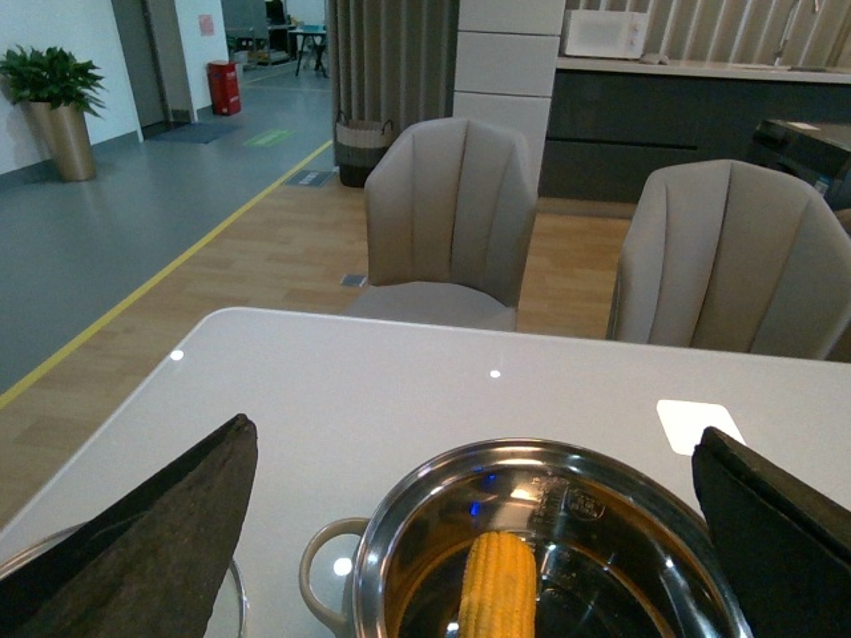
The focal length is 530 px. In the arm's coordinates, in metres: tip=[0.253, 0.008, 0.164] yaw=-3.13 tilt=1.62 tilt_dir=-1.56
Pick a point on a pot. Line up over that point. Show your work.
Pot: at (400, 533)
Spot straight below the gripper: below the image
Gap right in the image ≈ -0.017 m
Gap up in the image ≈ 0.167 m
Image right, in the arm's axes = (cos(yaw), sin(yaw)) = (cos(-3.13), sin(-3.13)) = (-1.000, -0.012)
Image up, in the arm's axes = (-sin(yaw), cos(yaw)) = (0.012, -1.000)
Move = gap right · image right + gap up · image up = -0.017 · (-1.000, -0.012) + 0.167 · (0.012, -1.000) = (0.019, -0.167) m
Target = tip + move = (0.253, 0.008) + (0.019, -0.167) = (0.272, -0.159) m
Distance to move = √(0.019² + (-0.167)²) = 0.168 m
Lined up before moving (within 0.02 m)? 0.168 ≥ 0.02, so no
